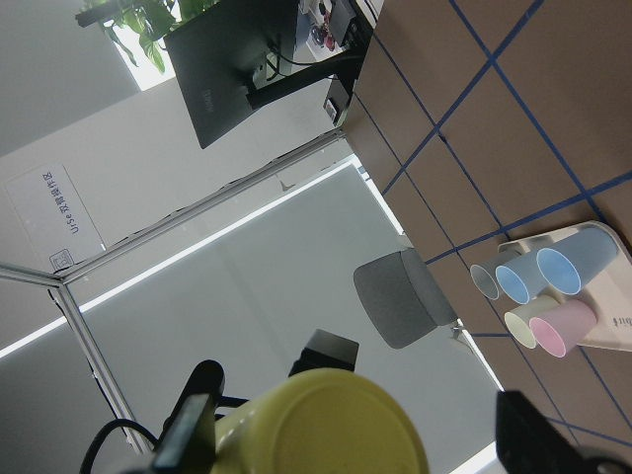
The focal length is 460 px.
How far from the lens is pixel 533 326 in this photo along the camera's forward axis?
2.648 ft

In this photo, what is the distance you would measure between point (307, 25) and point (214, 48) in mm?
494

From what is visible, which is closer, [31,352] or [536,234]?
[536,234]

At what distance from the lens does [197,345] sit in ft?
8.021

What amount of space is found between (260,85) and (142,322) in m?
1.688

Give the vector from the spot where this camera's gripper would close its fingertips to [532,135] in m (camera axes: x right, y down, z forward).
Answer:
(0.309, -0.209, 0.527)

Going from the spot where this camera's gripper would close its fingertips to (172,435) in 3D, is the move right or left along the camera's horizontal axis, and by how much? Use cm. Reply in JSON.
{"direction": "left", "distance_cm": 5.0}

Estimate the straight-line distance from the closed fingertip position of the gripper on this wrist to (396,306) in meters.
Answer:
1.974

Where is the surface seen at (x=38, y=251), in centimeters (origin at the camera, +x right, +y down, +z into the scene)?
(-145.8, 7.4, 238.5)

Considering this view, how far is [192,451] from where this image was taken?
4.78 inches

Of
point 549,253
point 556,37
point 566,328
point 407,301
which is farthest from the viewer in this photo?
point 407,301

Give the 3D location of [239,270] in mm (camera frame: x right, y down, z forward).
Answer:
(-436, 183, 2548)

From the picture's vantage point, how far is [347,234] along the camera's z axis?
105.27 inches

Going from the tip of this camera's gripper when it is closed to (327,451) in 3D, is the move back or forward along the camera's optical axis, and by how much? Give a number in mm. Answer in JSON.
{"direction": "back", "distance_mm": 44}

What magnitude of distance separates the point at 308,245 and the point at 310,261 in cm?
9.2

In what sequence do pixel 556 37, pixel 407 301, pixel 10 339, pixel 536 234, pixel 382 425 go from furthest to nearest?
pixel 10 339, pixel 407 301, pixel 536 234, pixel 556 37, pixel 382 425

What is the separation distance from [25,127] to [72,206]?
0.523 metres

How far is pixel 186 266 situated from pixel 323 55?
1516 mm

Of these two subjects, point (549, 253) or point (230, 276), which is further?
point (230, 276)

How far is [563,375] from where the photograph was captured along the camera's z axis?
3.161 feet

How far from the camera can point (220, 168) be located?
2624mm

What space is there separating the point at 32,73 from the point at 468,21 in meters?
2.683

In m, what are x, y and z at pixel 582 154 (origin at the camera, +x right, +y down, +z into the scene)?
(0.358, -0.112, 0.621)

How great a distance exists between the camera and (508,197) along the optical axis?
2.693 ft

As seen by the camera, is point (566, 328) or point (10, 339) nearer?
point (566, 328)

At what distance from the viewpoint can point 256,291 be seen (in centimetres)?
253.9

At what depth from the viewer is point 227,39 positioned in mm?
945
